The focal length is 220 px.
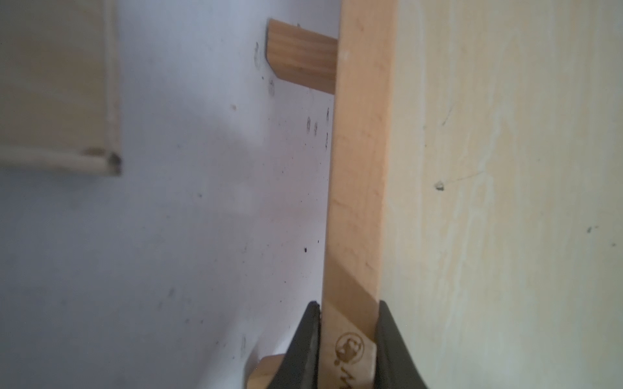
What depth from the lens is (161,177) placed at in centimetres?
6.1

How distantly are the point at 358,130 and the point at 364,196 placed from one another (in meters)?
0.020

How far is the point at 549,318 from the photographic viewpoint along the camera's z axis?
115 millimetres

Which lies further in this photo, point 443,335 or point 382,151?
point 443,335

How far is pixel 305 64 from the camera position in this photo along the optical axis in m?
0.106

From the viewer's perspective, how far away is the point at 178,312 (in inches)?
2.80

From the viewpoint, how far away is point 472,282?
0.113 metres

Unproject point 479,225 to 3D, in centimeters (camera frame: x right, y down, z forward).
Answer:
(8.0, 1.3, 10.9)

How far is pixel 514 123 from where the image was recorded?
0.103 metres

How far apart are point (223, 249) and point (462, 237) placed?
11.3cm

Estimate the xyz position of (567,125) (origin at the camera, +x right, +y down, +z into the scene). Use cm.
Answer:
(12.0, -3.3, 10.5)

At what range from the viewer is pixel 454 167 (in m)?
0.104

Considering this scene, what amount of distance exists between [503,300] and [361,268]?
0.322ft

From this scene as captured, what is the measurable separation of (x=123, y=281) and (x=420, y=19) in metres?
0.134

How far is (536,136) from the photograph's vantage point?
10.5cm

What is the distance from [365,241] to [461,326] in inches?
3.51

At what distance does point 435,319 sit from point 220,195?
119 millimetres

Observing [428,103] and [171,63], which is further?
[428,103]

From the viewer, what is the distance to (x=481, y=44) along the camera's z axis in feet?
0.326

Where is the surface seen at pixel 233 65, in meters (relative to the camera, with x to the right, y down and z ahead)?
(-0.034, -0.050, 0.087)

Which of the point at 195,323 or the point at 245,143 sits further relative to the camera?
the point at 245,143
